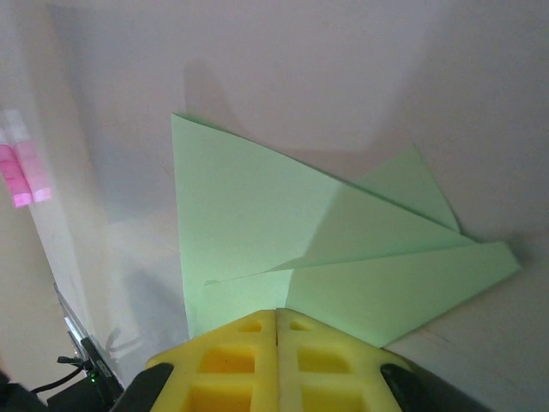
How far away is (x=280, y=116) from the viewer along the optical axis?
2.83 inches

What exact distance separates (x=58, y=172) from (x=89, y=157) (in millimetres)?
113

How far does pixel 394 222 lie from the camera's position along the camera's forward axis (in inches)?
2.33

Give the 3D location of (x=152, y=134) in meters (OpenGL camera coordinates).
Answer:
(-0.044, 0.026, -0.121)

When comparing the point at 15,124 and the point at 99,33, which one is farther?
the point at 15,124

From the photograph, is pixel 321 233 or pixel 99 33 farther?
pixel 99 33

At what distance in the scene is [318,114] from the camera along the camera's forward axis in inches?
2.54

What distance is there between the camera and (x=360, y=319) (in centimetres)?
7.2

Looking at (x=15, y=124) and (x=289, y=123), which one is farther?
(x=15, y=124)

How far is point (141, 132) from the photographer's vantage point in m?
0.13

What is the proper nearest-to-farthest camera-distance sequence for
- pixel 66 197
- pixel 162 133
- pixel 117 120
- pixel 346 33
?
pixel 346 33
pixel 162 133
pixel 117 120
pixel 66 197

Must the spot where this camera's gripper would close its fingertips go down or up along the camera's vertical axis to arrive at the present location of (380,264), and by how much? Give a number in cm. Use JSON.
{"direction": "up", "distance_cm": 2.2}

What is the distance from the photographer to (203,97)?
9.1cm

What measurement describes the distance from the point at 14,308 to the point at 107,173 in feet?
2.01

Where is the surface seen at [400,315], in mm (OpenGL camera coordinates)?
(24, -21, -64)

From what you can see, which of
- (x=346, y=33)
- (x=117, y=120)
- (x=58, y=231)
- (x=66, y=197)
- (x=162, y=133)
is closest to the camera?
(x=346, y=33)

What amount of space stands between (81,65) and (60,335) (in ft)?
2.27

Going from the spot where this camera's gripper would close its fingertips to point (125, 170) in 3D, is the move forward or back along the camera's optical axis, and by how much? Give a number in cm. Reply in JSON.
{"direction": "forward", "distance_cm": 6.0}

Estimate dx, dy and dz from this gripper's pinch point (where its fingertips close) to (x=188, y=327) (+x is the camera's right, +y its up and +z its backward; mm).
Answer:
(-40, -22, -60)

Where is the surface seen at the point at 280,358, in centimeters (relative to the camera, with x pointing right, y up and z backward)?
(0.1, -3.0, -6.6)

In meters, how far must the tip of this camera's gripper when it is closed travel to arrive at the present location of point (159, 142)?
0.07

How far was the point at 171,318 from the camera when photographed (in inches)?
6.62

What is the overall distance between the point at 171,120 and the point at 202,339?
2.66 inches

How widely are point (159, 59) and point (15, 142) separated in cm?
45.4

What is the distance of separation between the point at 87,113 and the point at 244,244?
12.8 centimetres

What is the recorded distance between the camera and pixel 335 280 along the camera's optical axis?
74 mm

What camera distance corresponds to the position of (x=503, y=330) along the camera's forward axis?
5.1cm
